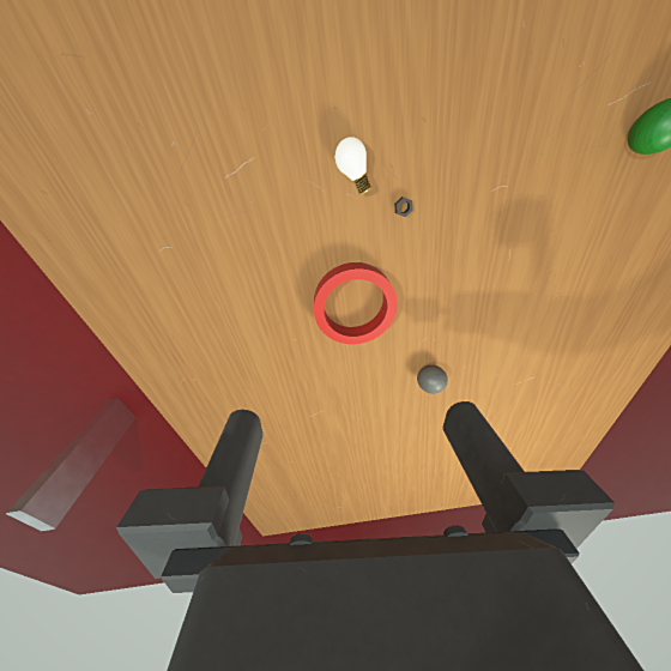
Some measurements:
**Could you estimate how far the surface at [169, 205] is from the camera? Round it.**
Its depth is about 25 cm.

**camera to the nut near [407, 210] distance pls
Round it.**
About 26 cm.

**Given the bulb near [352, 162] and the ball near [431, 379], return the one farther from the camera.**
The ball is more distant.

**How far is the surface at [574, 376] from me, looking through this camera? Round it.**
I'd say 42 cm.

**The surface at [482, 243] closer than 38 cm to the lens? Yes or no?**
Yes.

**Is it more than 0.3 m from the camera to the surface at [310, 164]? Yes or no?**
No.

